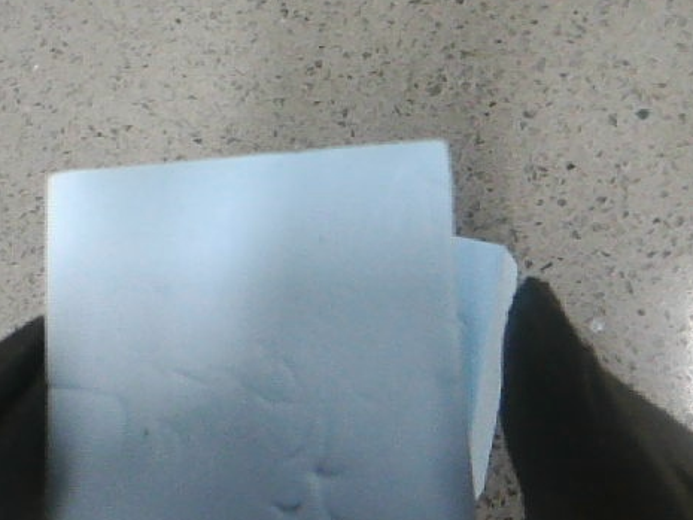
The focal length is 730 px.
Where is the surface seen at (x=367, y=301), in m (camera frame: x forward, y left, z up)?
(0.098, -0.003, -0.005)

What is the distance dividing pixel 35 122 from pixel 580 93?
0.187 metres

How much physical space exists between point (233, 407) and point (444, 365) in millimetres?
29

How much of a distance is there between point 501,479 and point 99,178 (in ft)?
0.462

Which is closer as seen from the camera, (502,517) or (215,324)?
(215,324)

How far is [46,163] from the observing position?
0.257 metres

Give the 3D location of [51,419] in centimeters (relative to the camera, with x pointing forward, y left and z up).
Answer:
(10.2, 4.1, -2.2)

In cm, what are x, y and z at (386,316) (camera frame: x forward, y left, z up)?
(9.7, -0.5, -0.7)

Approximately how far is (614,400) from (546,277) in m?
0.119

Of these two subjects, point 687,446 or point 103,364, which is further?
point 103,364

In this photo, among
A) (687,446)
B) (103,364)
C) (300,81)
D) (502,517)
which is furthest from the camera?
(300,81)

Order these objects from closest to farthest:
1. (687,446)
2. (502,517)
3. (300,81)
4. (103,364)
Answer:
(687,446) → (103,364) → (502,517) → (300,81)

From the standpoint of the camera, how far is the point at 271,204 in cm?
10.1

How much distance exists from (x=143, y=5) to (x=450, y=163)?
4.94 inches

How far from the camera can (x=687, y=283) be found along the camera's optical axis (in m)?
0.195

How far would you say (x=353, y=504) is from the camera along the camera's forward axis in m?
0.095

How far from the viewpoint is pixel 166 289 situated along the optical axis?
10.3cm

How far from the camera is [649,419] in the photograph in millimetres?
85

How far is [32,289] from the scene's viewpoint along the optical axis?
0.252m

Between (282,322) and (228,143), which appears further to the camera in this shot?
(228,143)

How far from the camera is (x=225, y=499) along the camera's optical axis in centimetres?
9.8

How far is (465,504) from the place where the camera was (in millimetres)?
95

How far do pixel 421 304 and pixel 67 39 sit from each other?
0.710 feet
